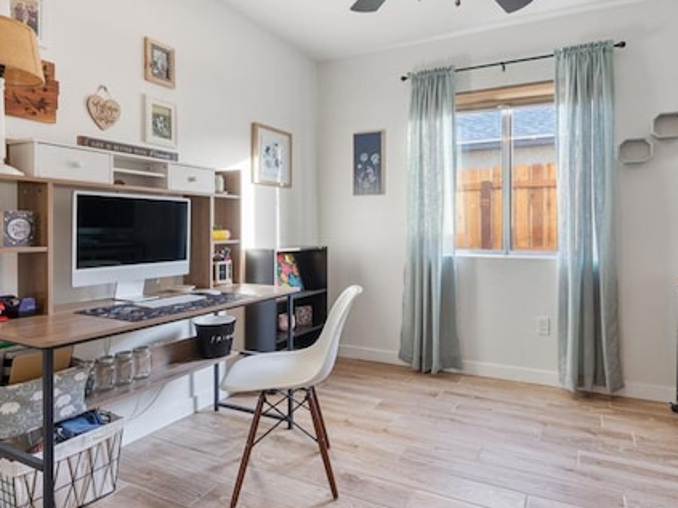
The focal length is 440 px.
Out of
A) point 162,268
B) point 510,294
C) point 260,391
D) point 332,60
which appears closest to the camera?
point 260,391

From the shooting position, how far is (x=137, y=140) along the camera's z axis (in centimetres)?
248

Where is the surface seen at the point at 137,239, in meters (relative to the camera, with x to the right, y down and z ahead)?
(-0.99, -0.08, 2.28)

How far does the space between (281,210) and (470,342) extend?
5.96 feet

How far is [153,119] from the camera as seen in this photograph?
2525 millimetres

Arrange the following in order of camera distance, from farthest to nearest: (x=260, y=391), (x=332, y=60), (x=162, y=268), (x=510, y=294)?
(x=332, y=60) → (x=510, y=294) → (x=162, y=268) → (x=260, y=391)

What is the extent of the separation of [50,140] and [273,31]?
75.5 inches

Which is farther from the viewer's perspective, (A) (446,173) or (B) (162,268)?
(A) (446,173)

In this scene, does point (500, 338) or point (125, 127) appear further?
point (500, 338)

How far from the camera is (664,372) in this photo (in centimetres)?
272

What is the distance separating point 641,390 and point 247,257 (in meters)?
2.81

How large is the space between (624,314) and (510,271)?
2.57 ft

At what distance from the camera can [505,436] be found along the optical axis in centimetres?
239

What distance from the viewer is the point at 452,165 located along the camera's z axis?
10.6 feet

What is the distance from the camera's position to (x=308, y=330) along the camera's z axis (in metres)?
3.47

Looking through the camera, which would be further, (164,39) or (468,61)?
(468,61)

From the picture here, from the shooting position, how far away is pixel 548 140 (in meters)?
3.05

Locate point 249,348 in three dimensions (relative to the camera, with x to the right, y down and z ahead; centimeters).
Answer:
(-61, 66, 320)

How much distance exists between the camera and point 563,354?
292 centimetres

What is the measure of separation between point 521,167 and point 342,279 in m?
1.76

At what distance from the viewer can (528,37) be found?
9.85ft

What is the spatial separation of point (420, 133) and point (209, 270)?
6.11 feet

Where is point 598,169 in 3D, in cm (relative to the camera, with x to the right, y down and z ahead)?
(171, -56, 271)
